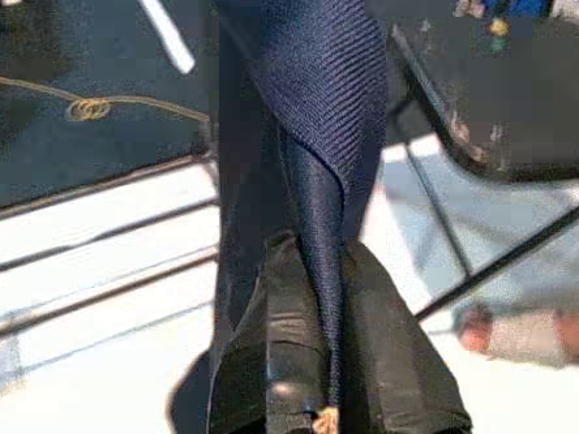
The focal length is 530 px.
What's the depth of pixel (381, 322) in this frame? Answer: 0.074 m
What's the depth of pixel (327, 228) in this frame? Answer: 0.082 m
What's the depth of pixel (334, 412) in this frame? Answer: 0.066 m
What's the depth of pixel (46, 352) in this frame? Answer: 0.777 m
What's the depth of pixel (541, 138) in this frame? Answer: 0.630 m
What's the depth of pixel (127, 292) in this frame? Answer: 0.850 m
